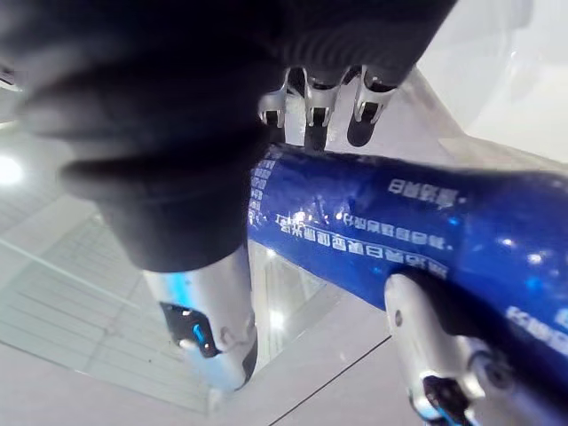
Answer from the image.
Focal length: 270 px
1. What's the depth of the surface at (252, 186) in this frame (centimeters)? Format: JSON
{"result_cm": 11.1}
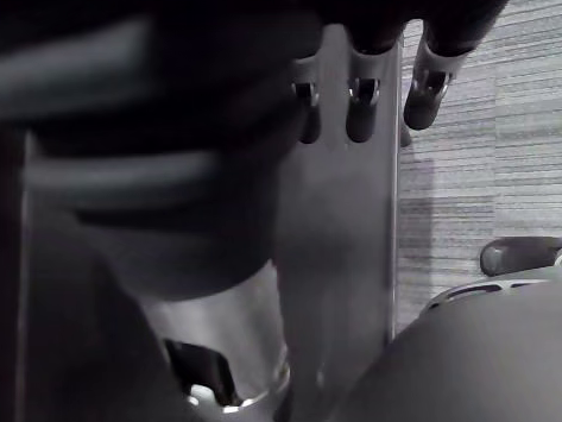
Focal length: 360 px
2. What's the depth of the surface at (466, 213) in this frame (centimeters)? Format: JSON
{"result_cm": 58.5}
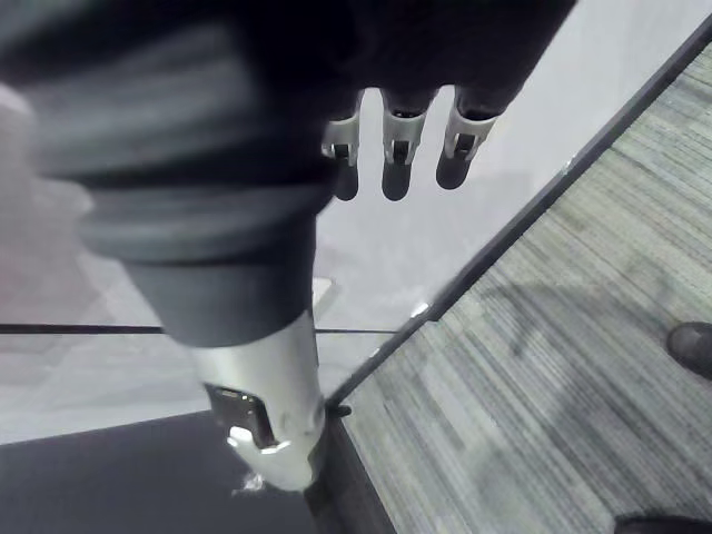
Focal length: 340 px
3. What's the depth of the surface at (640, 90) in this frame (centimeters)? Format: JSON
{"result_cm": 52.4}
